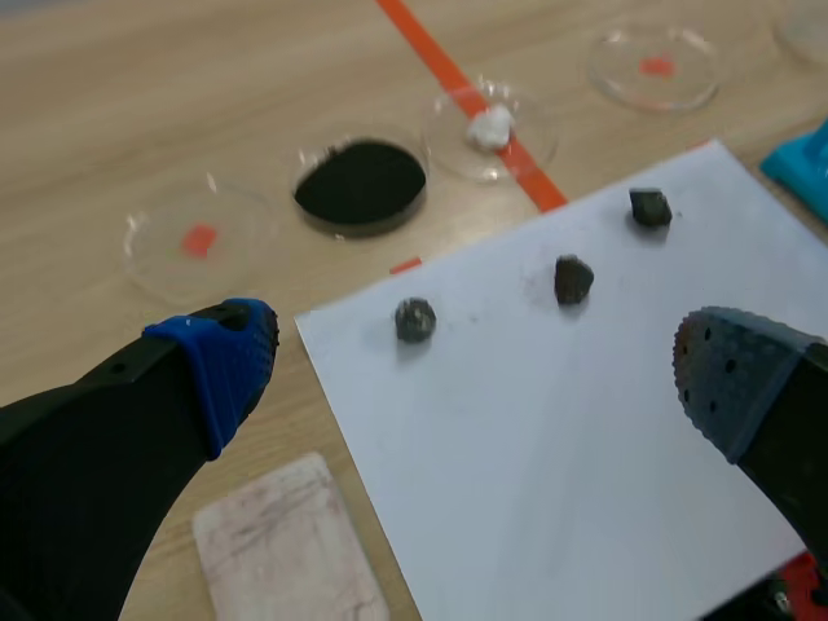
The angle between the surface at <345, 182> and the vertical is 88°.
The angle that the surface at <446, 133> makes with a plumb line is 90°.
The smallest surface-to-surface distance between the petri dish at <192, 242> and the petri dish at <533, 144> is 10.9 cm.
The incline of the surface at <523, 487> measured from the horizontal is 1°.
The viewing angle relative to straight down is 29°.
